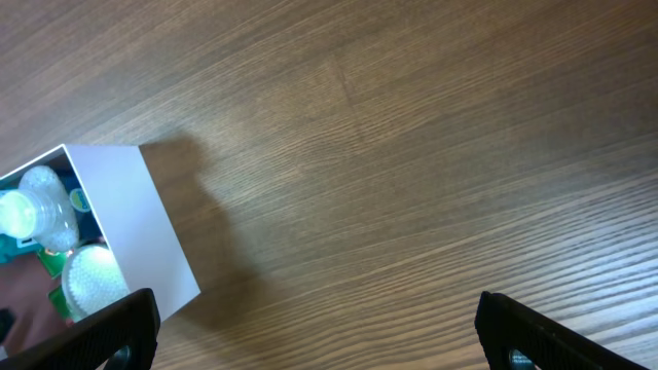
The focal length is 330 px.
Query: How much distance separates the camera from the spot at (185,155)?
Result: 0.378 m
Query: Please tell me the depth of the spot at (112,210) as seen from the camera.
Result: 0.321 m
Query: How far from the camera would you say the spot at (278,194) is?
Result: 0.362 m
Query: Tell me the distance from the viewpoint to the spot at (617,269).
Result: 0.308 m
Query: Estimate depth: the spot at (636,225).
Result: 0.302 m
